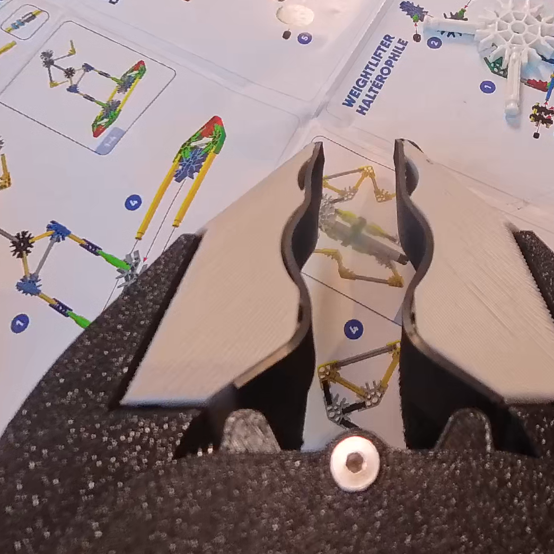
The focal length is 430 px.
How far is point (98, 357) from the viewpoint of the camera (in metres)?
0.080

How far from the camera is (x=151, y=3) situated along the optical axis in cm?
21.0

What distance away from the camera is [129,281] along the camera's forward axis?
0.184 m

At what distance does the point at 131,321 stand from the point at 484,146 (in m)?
0.146

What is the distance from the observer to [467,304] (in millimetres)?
76

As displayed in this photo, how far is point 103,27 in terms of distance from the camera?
21.3 cm

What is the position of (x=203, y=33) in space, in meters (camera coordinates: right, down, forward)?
(-0.035, -0.119, 0.200)

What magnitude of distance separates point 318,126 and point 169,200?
69 mm

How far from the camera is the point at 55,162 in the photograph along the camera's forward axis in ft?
0.664

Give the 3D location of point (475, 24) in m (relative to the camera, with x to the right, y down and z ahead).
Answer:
(0.091, -0.117, 0.165)

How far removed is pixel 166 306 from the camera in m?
0.086

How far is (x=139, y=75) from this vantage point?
0.202 metres

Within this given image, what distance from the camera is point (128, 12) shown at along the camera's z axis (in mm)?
212

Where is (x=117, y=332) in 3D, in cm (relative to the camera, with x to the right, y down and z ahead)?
(-2.5, 0.8, 8.3)
